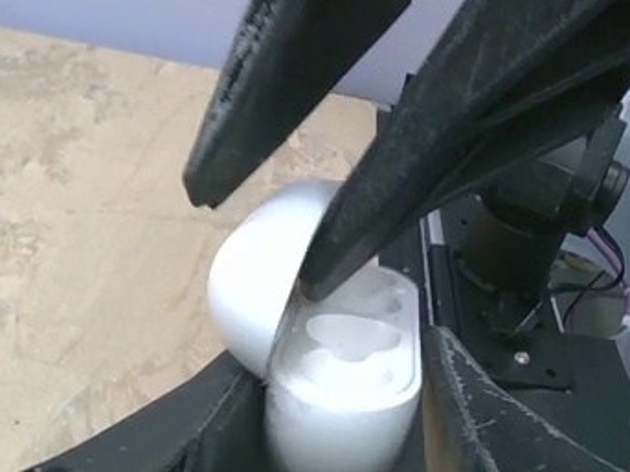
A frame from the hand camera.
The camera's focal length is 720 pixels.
Say whether point (107, 151) is located less than 300 mm from the camera that shot this.
1. No
2. Yes
=> 1
Based on this photo, what's the distance between the case @ (340, 445) and point (107, 151)?
1. 1369 mm
2. 482 mm
3. 812 mm
=> 2
distance from camera to point (144, 151)?
1. 389 mm
2. 559 mm
=> 2
